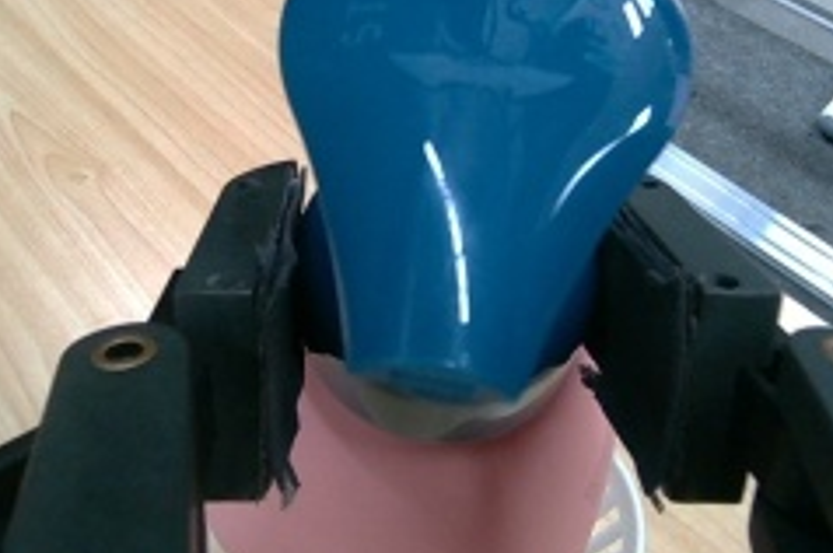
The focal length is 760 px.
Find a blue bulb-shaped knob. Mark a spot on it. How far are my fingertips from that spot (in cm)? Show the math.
Where the fingertips would meet: at (432, 236), depth ≈ 11.2 cm
Blue bulb-shaped knob: at (484, 33), depth ≈ 7.7 cm
Forward = object depth − fingertip depth = 7.7 − 11.2 = -3.5 cm
Right of the fingertips ≈ 0.2 cm
Down from the fingertips ≈ -2.3 cm
Distance = √(forward² + right² + down²) = √((-3.5)² + 0.2² + (-2.3)²) = 4.2 cm
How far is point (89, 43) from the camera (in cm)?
44.1
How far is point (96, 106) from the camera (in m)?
0.412
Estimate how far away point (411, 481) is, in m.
0.087
